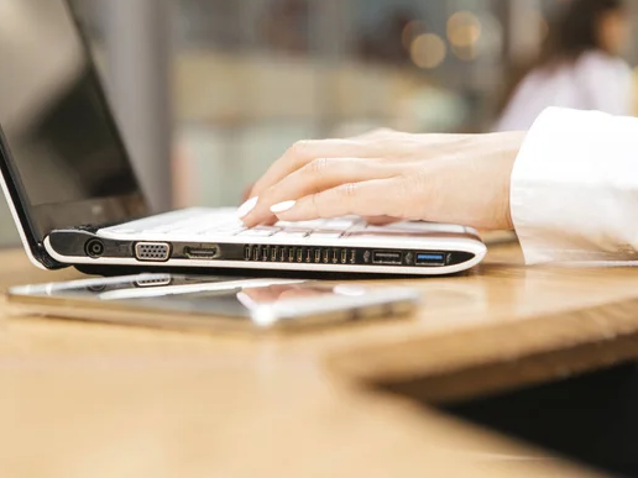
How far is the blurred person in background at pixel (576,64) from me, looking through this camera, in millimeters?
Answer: 4758 mm.
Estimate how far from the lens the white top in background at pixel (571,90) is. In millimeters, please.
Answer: 4647 mm.
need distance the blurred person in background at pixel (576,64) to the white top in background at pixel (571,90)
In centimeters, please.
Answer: 14.9 cm.
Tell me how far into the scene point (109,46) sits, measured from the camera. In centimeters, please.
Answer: 368.8 cm.
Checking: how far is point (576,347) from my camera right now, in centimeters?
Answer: 128.8 cm.
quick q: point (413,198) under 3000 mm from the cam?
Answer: Yes.
